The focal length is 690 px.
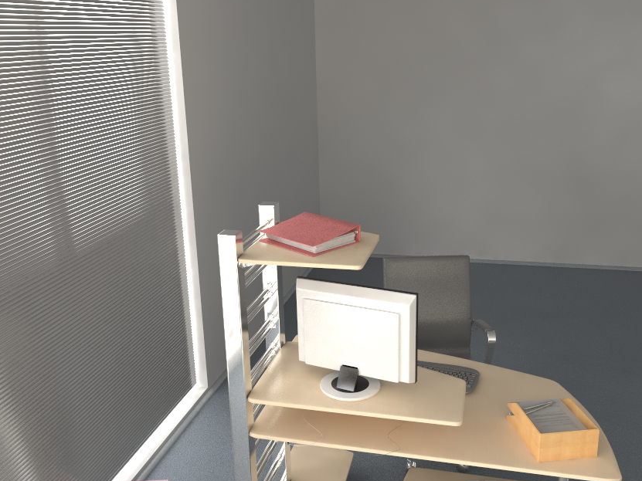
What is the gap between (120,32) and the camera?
341cm

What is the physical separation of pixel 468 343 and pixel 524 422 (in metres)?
1.27

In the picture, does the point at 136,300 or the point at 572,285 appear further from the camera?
the point at 572,285

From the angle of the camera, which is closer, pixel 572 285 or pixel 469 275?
pixel 469 275

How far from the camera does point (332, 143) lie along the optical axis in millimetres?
7050

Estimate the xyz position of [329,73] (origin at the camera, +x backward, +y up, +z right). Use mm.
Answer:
(-6850, 1669, 84)

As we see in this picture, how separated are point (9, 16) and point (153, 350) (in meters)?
1.99

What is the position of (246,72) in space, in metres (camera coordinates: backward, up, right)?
(-4.98, 1.23, -0.54)

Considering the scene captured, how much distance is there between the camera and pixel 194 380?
14.7ft

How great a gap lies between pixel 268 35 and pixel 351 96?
1631mm

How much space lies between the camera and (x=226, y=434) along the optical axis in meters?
4.09

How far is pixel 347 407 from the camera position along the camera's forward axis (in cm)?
264

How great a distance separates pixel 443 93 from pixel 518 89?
0.69m

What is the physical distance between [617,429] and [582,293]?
2.26m

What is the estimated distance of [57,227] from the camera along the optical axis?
299cm

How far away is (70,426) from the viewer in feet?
10.4

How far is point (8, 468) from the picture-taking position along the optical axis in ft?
9.00

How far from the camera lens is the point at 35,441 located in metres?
2.91

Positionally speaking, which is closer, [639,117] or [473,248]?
[639,117]

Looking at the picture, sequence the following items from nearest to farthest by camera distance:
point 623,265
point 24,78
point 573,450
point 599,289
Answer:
point 573,450, point 24,78, point 599,289, point 623,265

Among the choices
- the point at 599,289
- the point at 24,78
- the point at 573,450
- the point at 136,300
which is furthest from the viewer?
the point at 599,289

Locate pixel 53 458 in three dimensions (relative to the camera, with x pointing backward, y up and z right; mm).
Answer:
(-3033, -976, -1193)

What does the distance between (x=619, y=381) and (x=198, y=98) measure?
10.8 feet
